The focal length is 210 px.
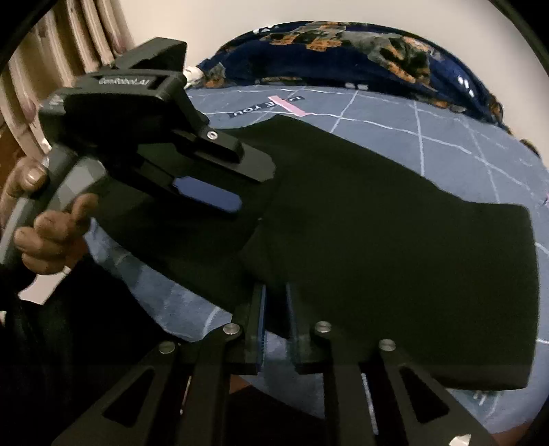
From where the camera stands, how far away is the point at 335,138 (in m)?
0.212

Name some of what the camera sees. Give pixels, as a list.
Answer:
- blue bedsheet (446, 124)
- dark floral blanket (360, 51)

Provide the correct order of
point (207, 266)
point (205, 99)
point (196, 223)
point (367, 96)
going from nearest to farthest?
point (207, 266) < point (196, 223) < point (367, 96) < point (205, 99)

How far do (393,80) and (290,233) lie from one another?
406 mm

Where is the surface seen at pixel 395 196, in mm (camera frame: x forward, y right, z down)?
(161, 107, -32)

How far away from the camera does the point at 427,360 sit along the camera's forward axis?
0.302 ft

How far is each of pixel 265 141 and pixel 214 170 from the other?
0.234 feet

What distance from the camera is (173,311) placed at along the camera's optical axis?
15.0 centimetres

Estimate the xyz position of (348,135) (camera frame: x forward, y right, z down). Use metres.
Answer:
(0.246, 0.100, -0.130)

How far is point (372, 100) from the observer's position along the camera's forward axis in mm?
309

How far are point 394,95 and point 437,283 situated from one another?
41.0cm

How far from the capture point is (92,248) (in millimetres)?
209

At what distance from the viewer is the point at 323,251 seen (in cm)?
14.6

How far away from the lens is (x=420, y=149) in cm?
21.3

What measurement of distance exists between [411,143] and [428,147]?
2.7 centimetres

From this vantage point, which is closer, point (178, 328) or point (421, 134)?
point (178, 328)

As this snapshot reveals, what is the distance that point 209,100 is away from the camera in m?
0.437

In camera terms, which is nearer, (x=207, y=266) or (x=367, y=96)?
(x=207, y=266)
